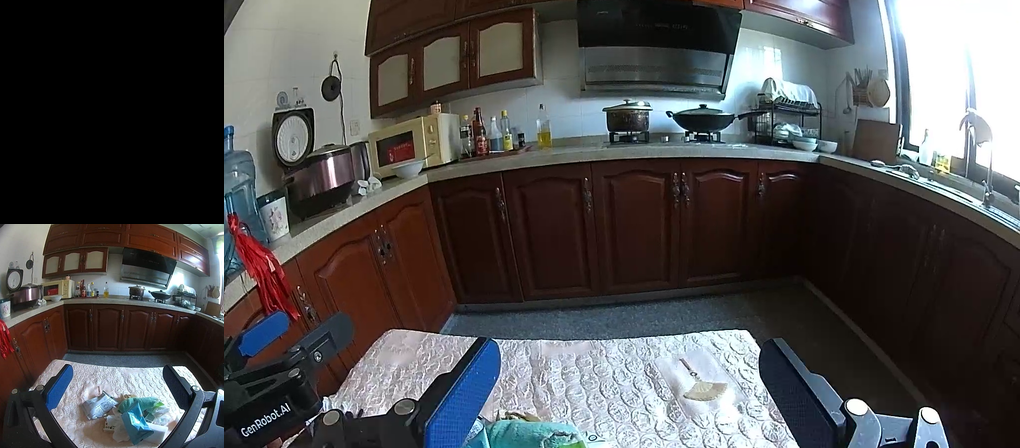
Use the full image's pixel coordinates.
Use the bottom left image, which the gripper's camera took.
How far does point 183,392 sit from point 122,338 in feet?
4.62

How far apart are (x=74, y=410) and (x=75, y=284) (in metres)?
1.76

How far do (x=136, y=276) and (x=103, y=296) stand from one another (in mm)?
666

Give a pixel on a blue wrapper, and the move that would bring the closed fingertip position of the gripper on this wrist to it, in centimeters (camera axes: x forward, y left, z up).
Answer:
[136,424], offset (5.7, -4.8, -17.8)

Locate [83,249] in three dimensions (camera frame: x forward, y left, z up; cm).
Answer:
(118.0, 45.8, 131.5)

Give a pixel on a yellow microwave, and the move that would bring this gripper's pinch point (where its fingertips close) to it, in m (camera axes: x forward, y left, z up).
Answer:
[58,289], offset (1.183, 0.795, 0.708)

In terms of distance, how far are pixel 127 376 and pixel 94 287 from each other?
1601 millimetres

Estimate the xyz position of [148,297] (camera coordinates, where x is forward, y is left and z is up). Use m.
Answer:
(1.722, -0.648, 0.693)

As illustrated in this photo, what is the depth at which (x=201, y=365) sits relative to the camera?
1163mm

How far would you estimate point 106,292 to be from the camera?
1.57 meters

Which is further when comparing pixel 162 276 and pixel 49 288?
pixel 162 276

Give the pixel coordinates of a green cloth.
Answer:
[140,402]

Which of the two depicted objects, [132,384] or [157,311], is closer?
[132,384]

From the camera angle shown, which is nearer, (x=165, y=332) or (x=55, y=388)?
(x=55, y=388)

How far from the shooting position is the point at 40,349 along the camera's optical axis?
0.79m

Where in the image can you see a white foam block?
(157, 432)

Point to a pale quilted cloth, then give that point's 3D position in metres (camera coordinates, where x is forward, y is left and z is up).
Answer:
(119, 379), at (0.474, -0.035, -0.205)

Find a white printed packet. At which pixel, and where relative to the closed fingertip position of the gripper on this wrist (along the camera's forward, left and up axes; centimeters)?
(99, 407), offset (16.9, 5.4, -20.1)

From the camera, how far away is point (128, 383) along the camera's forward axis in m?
0.45

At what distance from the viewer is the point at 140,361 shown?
1.47 m

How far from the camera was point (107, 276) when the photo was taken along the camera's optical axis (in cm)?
161.2

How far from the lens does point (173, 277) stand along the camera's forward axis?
1610mm

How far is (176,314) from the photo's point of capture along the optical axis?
134.5 centimetres
